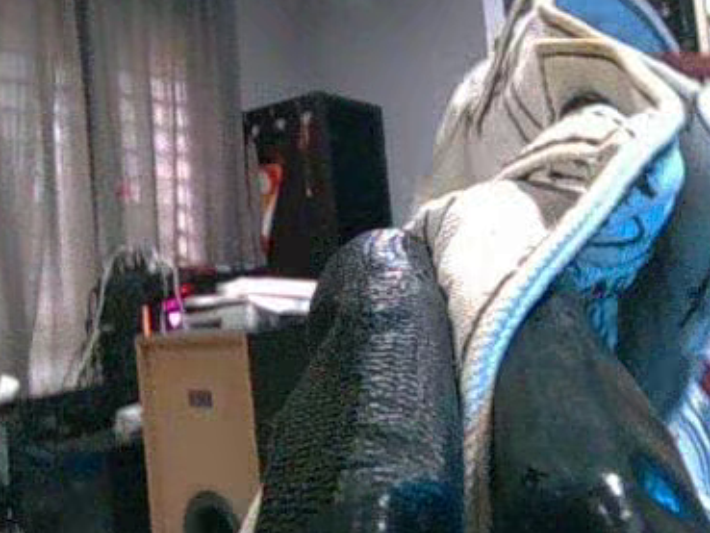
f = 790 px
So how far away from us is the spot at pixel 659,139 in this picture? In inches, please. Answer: Its depth is about 3.3 inches.
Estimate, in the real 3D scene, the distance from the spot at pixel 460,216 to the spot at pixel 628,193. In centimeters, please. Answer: Just about 1.8 centimeters.
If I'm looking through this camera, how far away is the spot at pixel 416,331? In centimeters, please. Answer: Roughly 6.8 centimeters from the viewpoint.
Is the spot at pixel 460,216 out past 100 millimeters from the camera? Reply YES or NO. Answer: NO.
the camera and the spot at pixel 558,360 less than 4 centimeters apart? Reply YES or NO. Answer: NO.
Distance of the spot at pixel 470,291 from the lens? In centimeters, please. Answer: 7.3 centimeters or so.
